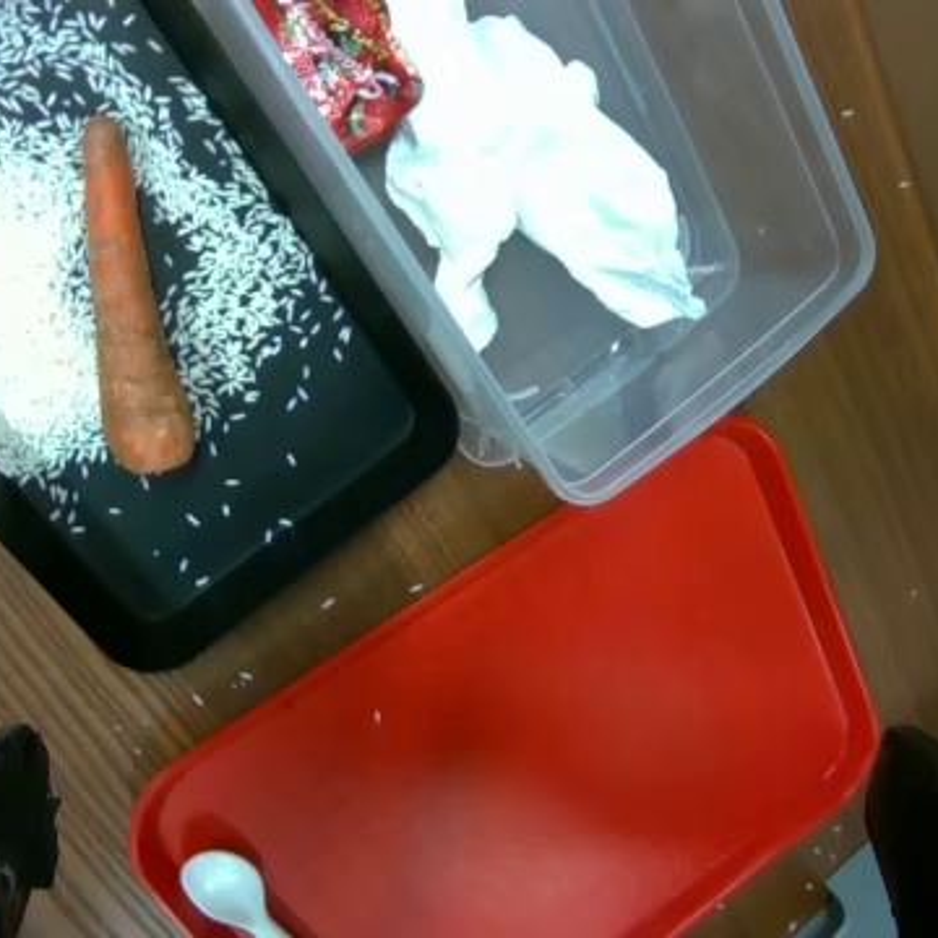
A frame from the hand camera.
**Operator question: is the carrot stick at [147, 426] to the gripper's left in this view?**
Yes.

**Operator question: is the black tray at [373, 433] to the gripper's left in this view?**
Yes.

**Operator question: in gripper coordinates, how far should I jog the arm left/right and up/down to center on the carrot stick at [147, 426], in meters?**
Shift 0.130m to the left and 0.062m down.

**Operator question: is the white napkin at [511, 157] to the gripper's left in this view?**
No.

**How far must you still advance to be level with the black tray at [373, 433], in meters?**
About 0.310m along the axis.

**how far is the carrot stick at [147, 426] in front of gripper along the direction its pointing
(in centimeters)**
24.5cm from the fingertips.

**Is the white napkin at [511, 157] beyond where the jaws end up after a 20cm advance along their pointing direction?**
Yes.

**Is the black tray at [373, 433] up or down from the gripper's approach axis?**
The gripper should go down.

